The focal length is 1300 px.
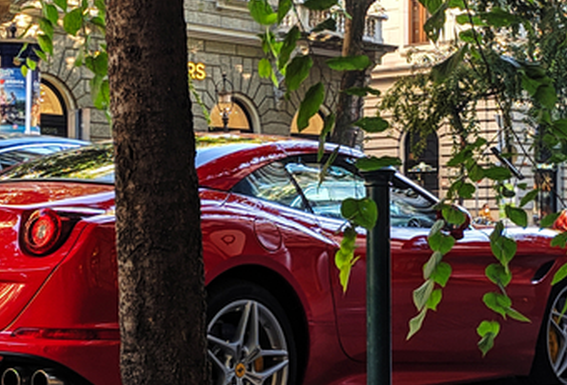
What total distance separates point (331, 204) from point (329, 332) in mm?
725

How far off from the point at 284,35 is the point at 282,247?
237cm

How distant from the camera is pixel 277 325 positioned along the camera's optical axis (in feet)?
19.3

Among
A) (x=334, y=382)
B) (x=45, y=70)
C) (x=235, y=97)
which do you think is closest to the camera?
(x=334, y=382)

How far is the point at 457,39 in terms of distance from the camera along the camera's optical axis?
3689mm

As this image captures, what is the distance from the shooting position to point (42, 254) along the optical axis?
5230 mm

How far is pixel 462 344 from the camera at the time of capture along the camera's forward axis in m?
6.90

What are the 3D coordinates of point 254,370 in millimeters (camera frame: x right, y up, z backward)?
(-129, -792, -5797)

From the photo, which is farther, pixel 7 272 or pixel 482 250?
pixel 482 250

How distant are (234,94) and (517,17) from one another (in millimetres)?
30574

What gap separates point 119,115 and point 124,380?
79cm

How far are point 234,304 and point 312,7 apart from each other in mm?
2658

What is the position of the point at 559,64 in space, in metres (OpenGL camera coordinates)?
(5.55, 2.58, -25.86)

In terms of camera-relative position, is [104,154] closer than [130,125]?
No

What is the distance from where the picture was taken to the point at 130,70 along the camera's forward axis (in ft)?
12.3

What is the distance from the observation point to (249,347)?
5766mm

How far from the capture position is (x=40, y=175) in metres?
6.22

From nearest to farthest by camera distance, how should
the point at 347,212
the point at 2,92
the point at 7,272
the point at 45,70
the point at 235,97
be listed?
the point at 347,212 → the point at 7,272 → the point at 2,92 → the point at 45,70 → the point at 235,97

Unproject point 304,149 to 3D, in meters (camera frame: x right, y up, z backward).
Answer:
(0.11, 0.22, -6.53)

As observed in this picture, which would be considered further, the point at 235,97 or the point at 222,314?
the point at 235,97

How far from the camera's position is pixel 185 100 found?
3.84 metres

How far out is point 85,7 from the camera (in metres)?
5.10

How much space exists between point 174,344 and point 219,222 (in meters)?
1.96
